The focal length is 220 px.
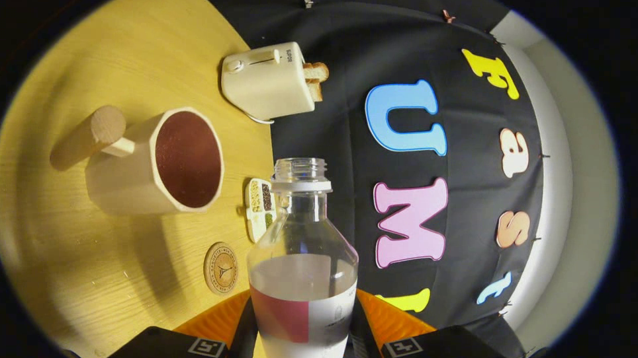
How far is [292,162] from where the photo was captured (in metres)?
0.104

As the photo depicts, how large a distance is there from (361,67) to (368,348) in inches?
35.73

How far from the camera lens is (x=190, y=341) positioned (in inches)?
2.02

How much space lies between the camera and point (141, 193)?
94mm

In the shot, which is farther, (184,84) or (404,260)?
(404,260)

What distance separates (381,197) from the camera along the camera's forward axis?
734 mm

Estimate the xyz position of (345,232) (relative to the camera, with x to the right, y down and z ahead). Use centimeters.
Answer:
(9.7, 21.8, 74.6)

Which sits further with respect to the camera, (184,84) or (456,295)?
(456,295)

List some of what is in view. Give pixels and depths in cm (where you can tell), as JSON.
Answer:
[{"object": "small compartmented tray", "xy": [259, 207], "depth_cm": 42.9}, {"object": "round wooden coaster", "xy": [221, 268], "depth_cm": 26.0}, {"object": "pale wooden table", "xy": [97, 272]}, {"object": "faceted cream cup", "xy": [157, 162]}, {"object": "cream toaster", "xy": [268, 82], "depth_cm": 36.2}]

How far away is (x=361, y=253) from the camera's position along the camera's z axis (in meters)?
0.745

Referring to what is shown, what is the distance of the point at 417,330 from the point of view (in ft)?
0.234

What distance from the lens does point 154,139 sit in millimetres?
90

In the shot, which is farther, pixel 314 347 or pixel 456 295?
pixel 456 295

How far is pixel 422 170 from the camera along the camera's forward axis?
2.388ft

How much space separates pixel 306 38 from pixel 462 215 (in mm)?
1062

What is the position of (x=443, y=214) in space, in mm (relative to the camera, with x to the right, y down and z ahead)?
(477, 142, 725)

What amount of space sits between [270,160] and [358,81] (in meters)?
0.479
